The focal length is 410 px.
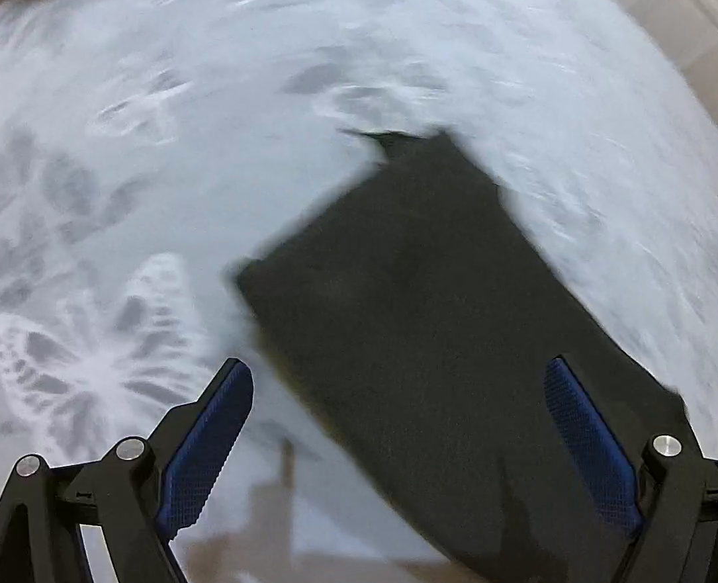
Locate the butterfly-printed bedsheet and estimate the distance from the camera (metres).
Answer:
[101,153], 0.177 metres

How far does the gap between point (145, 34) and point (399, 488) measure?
1.017 ft

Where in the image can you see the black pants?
[431, 312]

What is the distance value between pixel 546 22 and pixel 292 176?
0.575m

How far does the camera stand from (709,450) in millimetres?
301

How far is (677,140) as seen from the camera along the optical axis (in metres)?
0.595

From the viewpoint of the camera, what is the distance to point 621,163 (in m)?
0.415

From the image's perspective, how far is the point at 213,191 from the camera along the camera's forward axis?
198 millimetres

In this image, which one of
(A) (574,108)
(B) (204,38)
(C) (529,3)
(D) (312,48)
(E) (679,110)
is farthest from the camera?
(E) (679,110)

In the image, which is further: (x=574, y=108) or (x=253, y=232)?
(x=574, y=108)

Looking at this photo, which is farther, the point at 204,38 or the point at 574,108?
the point at 574,108

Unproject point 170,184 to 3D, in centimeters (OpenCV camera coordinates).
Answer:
(-9.7, -5.2, 18.9)

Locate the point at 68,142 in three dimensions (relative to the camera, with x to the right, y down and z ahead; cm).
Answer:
(-16.0, -7.4, 16.9)

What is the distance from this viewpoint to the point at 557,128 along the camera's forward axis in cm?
37.1

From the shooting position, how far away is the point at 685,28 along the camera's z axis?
1.191m

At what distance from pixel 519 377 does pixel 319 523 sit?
12.8cm

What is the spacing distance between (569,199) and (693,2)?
2.010 meters

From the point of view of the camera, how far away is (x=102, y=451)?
13.8 cm

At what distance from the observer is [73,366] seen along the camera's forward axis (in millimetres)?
144
